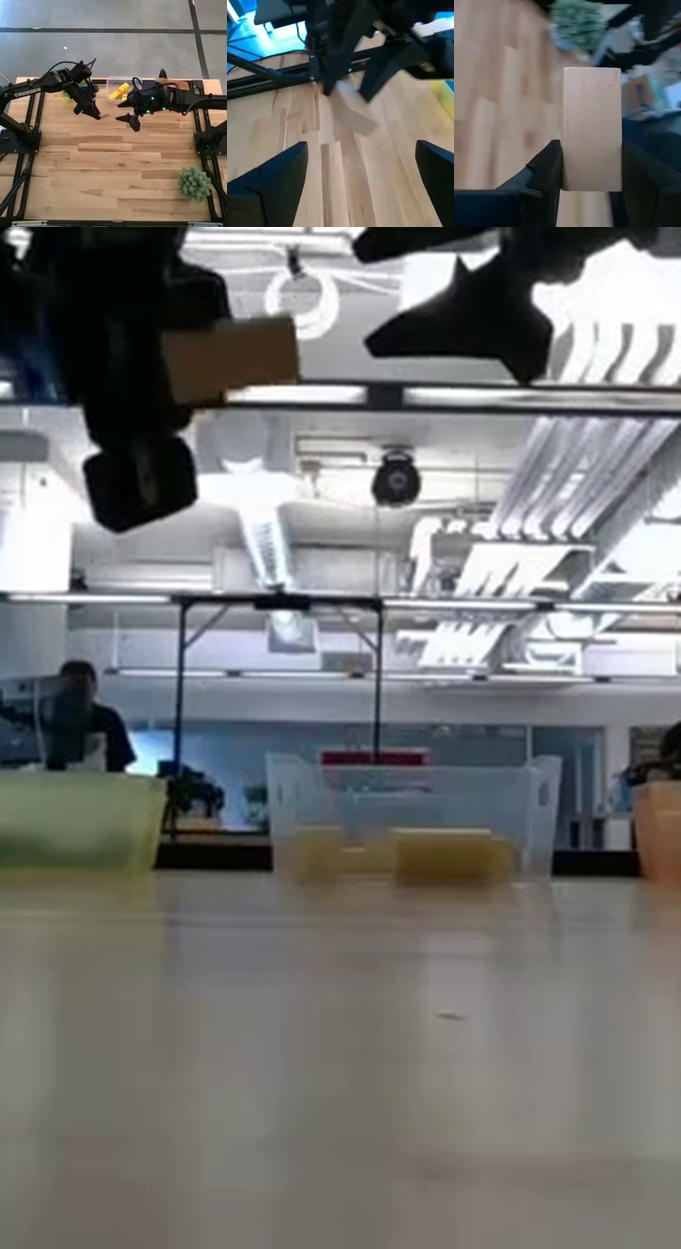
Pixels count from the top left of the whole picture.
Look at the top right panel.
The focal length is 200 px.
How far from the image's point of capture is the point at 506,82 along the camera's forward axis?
0.404 m

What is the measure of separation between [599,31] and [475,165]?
1.399 ft

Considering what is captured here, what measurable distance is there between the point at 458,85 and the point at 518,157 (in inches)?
6.11

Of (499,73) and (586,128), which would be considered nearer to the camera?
(586,128)

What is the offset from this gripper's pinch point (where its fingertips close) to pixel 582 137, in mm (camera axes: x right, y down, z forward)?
(-5, -8, -8)

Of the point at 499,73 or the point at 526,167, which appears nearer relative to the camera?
the point at 526,167

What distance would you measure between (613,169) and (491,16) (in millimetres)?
448

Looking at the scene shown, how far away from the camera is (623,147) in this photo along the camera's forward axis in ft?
0.318

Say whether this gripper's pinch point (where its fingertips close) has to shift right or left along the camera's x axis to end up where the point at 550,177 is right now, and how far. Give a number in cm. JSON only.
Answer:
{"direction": "left", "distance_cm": 1.8}

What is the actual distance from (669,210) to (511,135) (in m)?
0.338

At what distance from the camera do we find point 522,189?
0.192ft

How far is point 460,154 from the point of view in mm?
294

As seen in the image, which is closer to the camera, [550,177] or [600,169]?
[550,177]

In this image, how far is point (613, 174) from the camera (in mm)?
98

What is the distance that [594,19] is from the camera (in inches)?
19.98

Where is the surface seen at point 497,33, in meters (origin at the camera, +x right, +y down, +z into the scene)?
(-0.147, -0.167, 0.430)

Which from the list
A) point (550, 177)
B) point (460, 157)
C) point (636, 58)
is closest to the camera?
point (550, 177)

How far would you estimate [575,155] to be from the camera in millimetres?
100

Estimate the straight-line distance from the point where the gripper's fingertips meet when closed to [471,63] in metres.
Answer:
0.326

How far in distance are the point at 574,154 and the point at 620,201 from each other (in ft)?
1.741

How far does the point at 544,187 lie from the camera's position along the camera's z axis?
0.061 meters

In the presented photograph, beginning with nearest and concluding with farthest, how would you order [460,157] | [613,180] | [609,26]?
[613,180] < [460,157] < [609,26]

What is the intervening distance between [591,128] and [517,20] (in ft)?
1.560

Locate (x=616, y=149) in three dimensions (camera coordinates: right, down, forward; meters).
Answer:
(0.024, 0.018, 0.099)

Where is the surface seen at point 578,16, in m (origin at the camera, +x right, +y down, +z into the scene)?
(0.028, -0.235, 0.494)

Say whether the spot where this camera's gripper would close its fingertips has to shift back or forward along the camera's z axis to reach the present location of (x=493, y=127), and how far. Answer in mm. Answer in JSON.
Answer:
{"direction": "forward", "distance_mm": 239}

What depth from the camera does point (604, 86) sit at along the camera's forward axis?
0.105m
